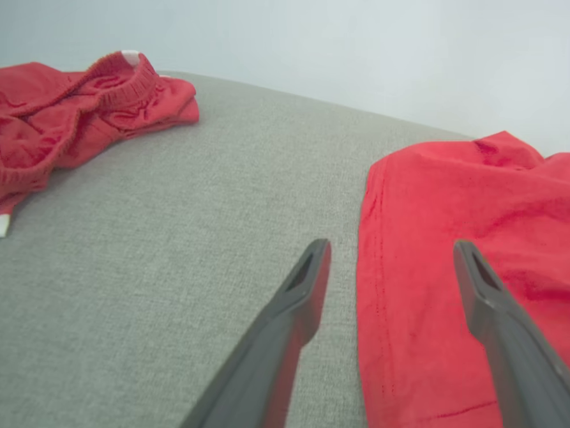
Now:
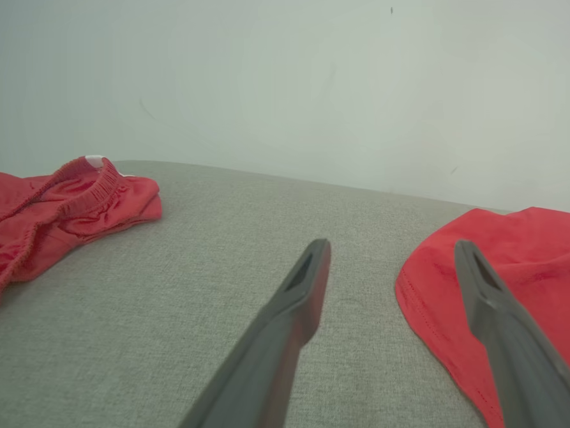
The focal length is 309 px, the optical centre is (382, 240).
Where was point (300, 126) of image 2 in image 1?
[334, 47]
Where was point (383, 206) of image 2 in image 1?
[421, 132]
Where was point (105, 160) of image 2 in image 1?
[141, 56]
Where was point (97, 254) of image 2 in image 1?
[138, 149]
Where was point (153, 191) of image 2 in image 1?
[190, 93]
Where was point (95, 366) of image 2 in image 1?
[145, 246]
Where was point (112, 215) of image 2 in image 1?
[151, 112]
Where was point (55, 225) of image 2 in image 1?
[96, 115]
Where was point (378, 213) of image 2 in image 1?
[415, 138]
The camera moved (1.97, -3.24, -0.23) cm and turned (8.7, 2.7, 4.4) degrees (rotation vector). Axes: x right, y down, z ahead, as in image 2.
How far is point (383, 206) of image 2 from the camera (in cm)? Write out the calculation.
Same point in image 1: (421, 132)
Lens distortion: small
Corrected for the turn = (421, 132) rotated by (-8.7, -2.7, -4.4) degrees = (399, 181)
Disparity in y = 181 − 206 = -25 px
Pixels from centre = 181 − 240 = -59 px
Depth = (focal length × move down − pixels from centre × move ahead) / disparity = (309 × (-3.24) − (-59) × (-0.23)) / (-25) = (-1001.16 − 13.57) / (-25) = -1014.73 / (-25) = 40.6 cm
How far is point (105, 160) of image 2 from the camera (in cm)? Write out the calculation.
Same point in image 1: (141, 56)
Lens distortion: too large to triangulate
Depth ≈ 27.5 cm
